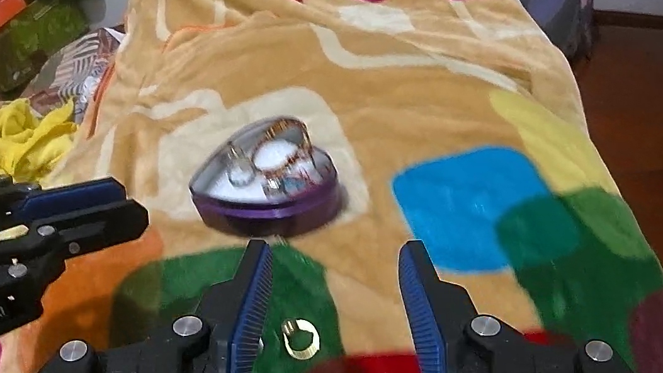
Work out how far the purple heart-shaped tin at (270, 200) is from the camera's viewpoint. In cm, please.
23.4 centimeters
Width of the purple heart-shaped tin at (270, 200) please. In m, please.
0.097 meters
